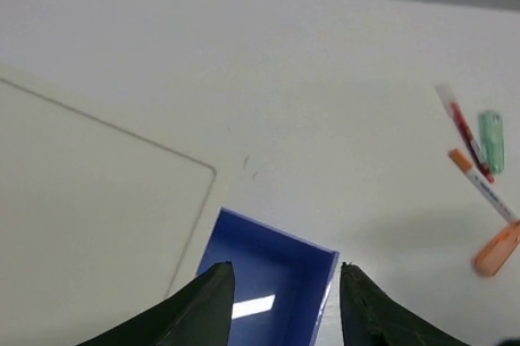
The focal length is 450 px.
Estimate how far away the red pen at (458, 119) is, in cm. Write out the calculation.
Actual size ≈ 13.7 cm
Edge pixels: (441, 85), (489, 181)
Size in the image = √((489 - 441)² + (181 - 85)²) = 107 px
Depth = focal length · actual size / size in the image = 450 · 13.7 / 107 = 57.6 cm
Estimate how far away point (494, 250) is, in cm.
51.4
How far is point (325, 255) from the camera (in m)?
0.38
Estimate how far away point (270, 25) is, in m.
0.51
